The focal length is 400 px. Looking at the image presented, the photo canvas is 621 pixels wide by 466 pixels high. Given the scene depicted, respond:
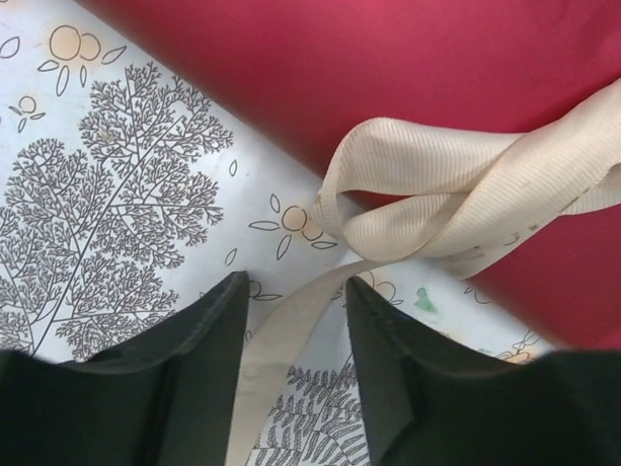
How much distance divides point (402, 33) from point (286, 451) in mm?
164

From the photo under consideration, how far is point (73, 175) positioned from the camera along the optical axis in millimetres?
137

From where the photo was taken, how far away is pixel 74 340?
15.1 cm

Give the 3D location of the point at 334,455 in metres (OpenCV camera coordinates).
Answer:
(0.011, 0.097, 0.172)

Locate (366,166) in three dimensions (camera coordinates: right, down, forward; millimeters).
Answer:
(13, -16, 95)

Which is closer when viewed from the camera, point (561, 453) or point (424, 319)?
point (561, 453)

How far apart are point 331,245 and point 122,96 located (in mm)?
90

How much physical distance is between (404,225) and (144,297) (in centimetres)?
10.2

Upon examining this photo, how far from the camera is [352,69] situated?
85 millimetres

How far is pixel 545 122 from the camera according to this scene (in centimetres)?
9.2

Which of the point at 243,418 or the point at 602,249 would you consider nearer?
the point at 602,249

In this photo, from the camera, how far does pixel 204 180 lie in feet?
0.463

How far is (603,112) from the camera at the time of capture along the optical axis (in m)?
0.086

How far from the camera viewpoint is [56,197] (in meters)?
0.138

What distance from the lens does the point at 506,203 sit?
3.62 inches

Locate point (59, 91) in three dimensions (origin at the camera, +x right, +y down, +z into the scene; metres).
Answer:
(-0.085, -0.048, 0.130)

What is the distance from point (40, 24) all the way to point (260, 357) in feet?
0.457

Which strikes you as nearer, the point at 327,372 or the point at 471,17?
the point at 471,17

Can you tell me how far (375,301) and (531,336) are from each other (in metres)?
0.094

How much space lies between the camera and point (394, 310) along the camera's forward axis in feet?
0.345

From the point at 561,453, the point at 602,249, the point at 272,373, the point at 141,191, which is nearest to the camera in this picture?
the point at 561,453

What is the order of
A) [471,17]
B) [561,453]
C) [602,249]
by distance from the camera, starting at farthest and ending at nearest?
[602,249] → [471,17] → [561,453]

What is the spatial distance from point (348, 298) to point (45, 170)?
0.118 metres
